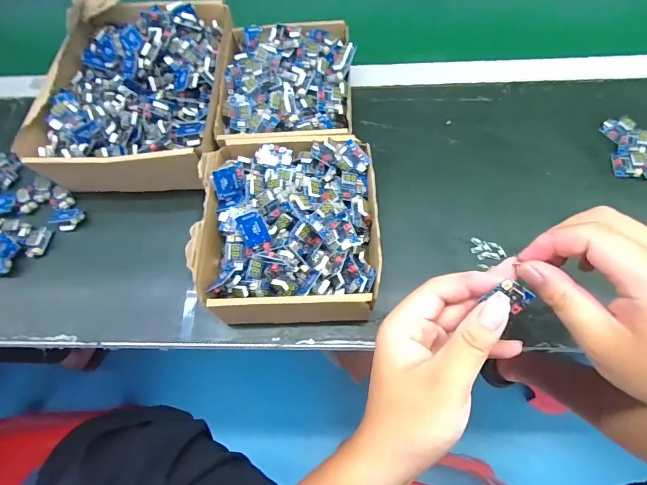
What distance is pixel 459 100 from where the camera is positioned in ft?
1.442

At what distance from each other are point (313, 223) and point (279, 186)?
4.9 centimetres

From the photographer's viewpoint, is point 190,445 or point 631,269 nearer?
point 631,269

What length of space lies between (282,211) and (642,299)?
246 mm

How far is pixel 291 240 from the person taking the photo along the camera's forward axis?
1.047ft

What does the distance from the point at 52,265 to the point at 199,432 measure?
25.5cm

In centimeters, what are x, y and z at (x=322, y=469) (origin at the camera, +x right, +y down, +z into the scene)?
(-0.1, 15.9, 26.8)

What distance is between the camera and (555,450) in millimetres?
923

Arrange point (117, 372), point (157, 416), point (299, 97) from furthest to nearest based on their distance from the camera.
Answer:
1. point (117, 372)
2. point (157, 416)
3. point (299, 97)

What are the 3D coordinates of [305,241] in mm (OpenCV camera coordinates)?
(-16, -1, 324)

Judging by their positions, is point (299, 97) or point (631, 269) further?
point (299, 97)

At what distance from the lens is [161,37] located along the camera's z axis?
0.408 metres

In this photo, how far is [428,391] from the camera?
0.224 meters

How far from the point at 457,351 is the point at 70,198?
0.414 meters

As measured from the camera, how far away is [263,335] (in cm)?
34.1

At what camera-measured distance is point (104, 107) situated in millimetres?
365

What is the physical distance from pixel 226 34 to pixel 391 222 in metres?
0.280

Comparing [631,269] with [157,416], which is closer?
[631,269]

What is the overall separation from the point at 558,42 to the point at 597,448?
1.112m

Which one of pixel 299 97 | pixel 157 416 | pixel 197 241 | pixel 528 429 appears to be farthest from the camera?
pixel 528 429

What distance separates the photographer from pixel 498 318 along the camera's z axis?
23.4 centimetres

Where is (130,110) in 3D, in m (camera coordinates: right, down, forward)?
(-0.189, -0.129, 0.372)

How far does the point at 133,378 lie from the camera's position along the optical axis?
1.391m
